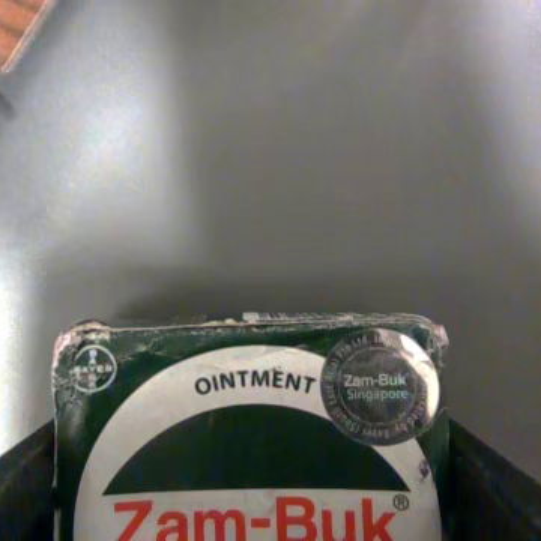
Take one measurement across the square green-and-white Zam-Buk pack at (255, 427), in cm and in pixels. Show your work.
Physical size ≈ 6.0 cm
Opposite edges: (56, 427), (447, 427)
Size in pixels = 447 - 56 = 391 px
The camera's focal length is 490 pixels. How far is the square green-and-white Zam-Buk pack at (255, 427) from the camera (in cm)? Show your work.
Depth = focal length * physical size / size in pixels = 490 * 6.0 / 391 = 7.5 cm
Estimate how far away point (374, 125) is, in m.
0.102
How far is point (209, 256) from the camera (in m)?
0.100
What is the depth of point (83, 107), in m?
0.097
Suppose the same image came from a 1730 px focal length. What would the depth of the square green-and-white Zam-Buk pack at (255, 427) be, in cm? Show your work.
Depth = focal length * physical size / size in pixels = 1730 * 6.0 / 391 = 26.5 cm
